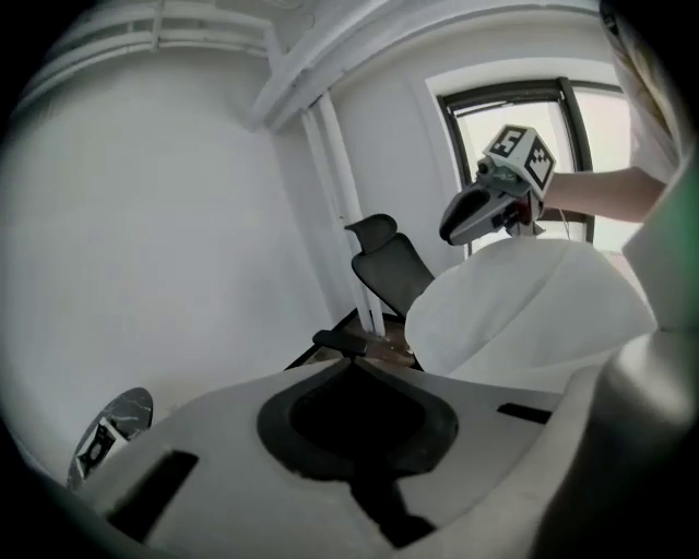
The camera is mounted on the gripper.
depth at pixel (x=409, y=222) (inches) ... 43.1
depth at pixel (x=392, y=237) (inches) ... 36.3
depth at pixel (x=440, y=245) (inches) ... 40.0
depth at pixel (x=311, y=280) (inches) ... 58.7
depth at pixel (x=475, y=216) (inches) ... 6.9
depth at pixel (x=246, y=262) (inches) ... 41.8
